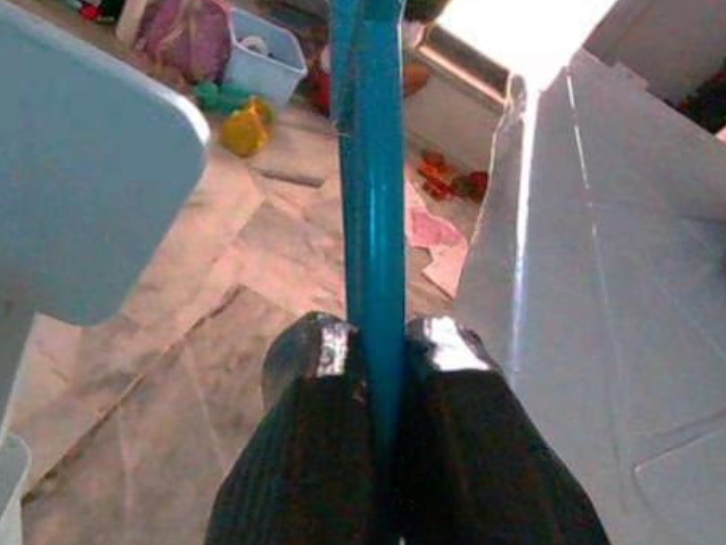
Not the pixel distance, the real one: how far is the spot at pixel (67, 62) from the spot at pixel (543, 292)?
313mm.
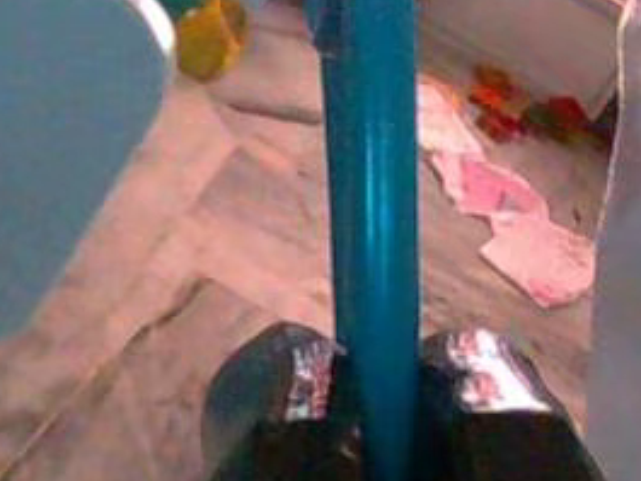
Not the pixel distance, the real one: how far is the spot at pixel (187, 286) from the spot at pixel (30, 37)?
908mm.
